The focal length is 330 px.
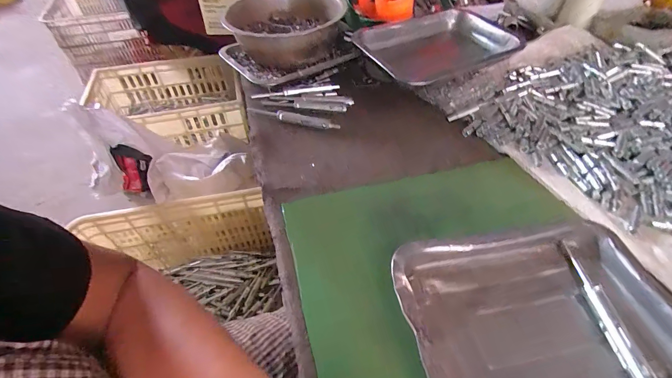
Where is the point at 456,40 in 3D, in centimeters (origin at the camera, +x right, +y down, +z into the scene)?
(23.2, -28.8, 63.9)

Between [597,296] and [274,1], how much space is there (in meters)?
0.710

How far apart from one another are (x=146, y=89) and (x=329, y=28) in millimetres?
1018

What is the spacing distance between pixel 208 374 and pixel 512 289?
30.2 centimetres

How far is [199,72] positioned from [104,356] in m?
1.220

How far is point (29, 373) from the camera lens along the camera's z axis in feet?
0.617

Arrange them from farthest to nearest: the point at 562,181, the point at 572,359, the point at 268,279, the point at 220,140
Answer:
the point at 220,140
the point at 268,279
the point at 562,181
the point at 572,359

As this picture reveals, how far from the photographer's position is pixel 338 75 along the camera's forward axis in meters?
0.652

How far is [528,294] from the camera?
0.348m

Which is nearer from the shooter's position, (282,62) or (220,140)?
(282,62)

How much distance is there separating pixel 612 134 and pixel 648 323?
0.288 meters

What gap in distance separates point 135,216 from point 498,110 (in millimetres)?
817

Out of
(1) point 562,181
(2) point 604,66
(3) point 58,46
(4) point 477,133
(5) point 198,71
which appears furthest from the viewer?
(3) point 58,46

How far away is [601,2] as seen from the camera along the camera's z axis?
681 millimetres

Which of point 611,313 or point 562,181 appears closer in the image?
point 611,313

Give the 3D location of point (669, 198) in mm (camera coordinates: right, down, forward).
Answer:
(424, 12, 420)

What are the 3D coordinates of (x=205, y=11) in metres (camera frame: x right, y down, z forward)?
(-0.286, -0.388, 0.724)

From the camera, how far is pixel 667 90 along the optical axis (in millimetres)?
556

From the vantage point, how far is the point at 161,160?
38.62 inches

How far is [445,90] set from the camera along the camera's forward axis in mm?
559

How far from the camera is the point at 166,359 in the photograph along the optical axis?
0.261 m

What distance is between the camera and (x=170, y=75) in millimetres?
1259

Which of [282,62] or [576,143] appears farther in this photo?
[282,62]
